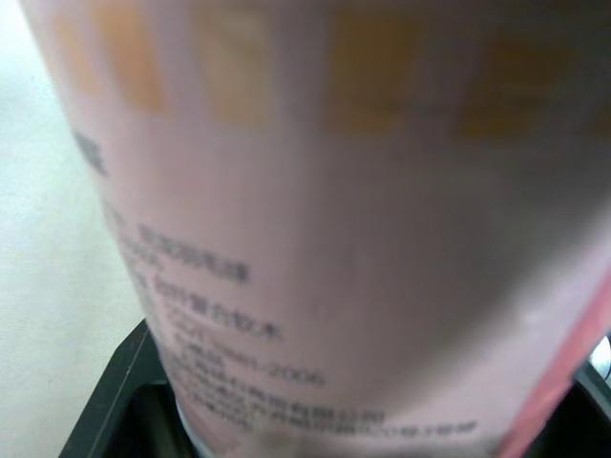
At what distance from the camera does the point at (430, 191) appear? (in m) 0.049 metres
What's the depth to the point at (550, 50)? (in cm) 4.4 centimetres
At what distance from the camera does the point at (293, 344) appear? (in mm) 54 millimetres
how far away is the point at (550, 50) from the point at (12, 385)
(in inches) 6.1 inches
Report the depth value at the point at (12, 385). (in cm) 11.3 centimetres
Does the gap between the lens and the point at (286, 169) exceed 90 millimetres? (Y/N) N
